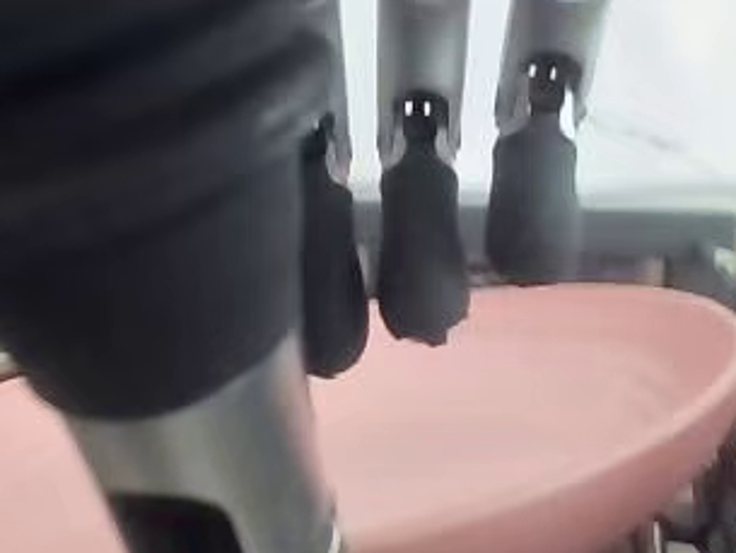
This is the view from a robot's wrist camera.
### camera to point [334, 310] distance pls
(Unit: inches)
Looks like 4 in.

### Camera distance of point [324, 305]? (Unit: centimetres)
I'd say 11 cm.

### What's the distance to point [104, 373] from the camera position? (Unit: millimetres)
About 59 mm.

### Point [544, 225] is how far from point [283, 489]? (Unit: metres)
Estimated: 0.07 m.

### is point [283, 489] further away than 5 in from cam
no

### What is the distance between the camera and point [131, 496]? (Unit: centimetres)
It's roughly 7 cm from the lens.

